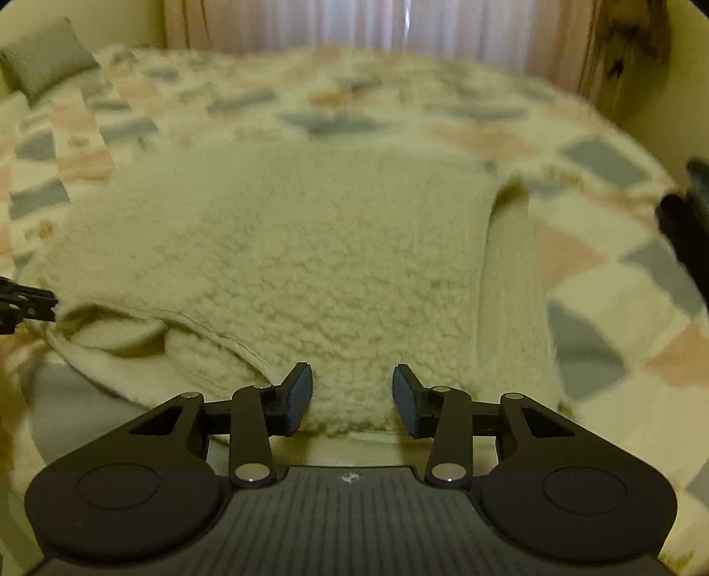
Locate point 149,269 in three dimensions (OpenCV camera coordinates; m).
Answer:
(-0.141, -0.022, 0.196)

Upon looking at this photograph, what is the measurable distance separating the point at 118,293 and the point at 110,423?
0.292 ft

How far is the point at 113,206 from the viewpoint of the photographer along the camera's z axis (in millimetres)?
238

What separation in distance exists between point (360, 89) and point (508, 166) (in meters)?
0.391

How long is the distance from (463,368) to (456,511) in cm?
12.7

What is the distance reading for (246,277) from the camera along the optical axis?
0.628 feet

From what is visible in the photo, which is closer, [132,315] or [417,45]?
[132,315]

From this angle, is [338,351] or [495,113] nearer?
[338,351]

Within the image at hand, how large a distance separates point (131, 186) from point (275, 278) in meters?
0.208

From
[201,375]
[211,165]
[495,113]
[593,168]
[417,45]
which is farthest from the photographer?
[417,45]

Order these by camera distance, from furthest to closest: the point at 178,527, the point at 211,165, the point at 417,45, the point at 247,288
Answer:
the point at 417,45, the point at 211,165, the point at 247,288, the point at 178,527

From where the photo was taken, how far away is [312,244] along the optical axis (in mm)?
207

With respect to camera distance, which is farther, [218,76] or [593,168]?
[218,76]

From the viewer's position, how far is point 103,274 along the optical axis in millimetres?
197

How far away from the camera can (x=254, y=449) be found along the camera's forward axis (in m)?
0.065

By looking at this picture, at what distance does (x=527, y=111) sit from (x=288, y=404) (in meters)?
0.689

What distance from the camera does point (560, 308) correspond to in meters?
0.239

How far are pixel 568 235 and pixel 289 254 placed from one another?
295 mm

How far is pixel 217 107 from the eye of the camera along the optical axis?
0.573 meters

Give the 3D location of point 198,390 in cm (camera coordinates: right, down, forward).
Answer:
(-8.0, 4.6, 15.3)

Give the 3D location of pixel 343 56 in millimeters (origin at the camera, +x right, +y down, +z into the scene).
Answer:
(-38, -817, 886)

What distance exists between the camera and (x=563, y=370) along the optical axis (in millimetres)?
205

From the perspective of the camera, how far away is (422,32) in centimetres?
129.1
